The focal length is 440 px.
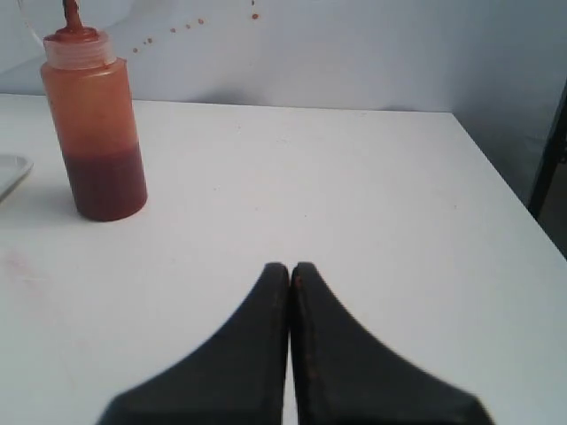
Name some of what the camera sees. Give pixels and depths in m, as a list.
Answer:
- bottle (94, 124): 0.387 m
- dark post (551, 142): 0.723 m

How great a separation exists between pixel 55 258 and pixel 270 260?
19.1 centimetres

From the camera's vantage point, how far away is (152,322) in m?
0.332

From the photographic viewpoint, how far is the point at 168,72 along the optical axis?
70.6 cm

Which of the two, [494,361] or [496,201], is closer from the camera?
[494,361]

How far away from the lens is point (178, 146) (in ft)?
1.948

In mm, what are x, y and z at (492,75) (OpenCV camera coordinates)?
(328, -186, 691)

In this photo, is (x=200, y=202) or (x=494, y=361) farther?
(x=200, y=202)

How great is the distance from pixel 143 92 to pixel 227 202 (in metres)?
0.349

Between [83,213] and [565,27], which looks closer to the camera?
[83,213]

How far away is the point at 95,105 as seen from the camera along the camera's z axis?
38.0 cm

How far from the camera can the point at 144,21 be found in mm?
661

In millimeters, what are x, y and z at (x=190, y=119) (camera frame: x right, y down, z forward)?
(-143, -115, 674)

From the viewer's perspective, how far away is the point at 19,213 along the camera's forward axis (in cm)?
44.7

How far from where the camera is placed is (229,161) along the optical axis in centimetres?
56.1

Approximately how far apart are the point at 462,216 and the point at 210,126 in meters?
0.376

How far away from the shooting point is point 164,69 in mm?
704

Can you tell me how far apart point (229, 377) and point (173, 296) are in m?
0.310
